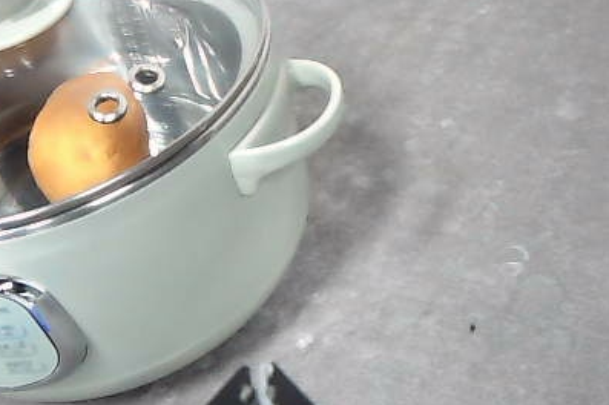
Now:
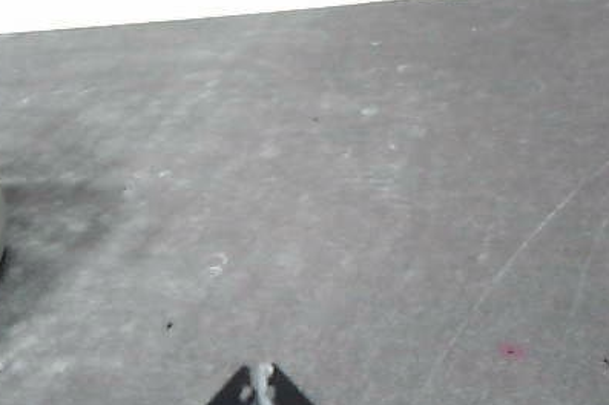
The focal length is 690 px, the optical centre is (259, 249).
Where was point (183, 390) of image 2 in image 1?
out of view
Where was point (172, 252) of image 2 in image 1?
[466, 233]
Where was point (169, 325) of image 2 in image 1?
[473, 329]
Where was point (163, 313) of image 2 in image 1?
[464, 312]
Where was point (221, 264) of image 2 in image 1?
[522, 260]
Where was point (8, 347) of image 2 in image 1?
[314, 318]
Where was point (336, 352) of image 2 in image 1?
out of view
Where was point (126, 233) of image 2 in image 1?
[414, 199]
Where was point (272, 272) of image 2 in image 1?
[580, 282]
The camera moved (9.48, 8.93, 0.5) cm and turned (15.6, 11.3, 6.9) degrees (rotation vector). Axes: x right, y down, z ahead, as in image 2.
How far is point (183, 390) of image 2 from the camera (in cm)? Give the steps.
Match in image 1: out of view, so can't triangulate
Estimated depth ≈ 30.5 cm
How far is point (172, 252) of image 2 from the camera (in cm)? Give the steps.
Match in image 1: (466, 233)
Lens distortion: small
With the camera's turn undone = (466, 233) rotated by (-15.6, -11.3, -6.9) degrees = (335, 405)
Shift in x = 335 - 172 = 163 px
Pixels from centre = 335 - 259 = 76 px
Depth = (focal length * move right - pixels from centre * move ahead) / shift = (690 * 9.48 - 76 * 0.5) / 163 = (6541.2 - 38) / 163 = 6503.2 / 163 = 39.9 cm
